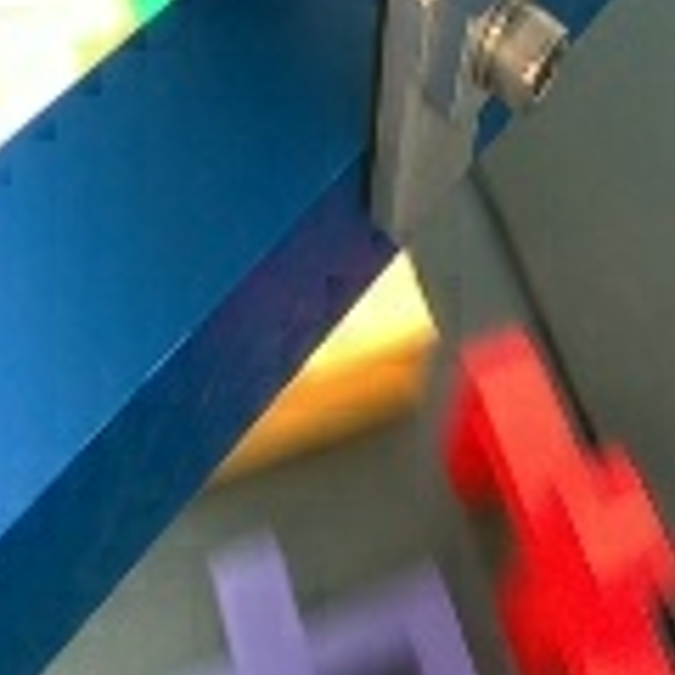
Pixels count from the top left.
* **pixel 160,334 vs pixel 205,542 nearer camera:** pixel 160,334
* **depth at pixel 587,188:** 46 centimeters
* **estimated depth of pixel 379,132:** 14 centimeters
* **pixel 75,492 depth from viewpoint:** 12 centimeters
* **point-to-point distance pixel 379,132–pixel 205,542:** 30 centimeters
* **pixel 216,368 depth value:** 13 centimeters
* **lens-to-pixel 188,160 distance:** 14 centimeters
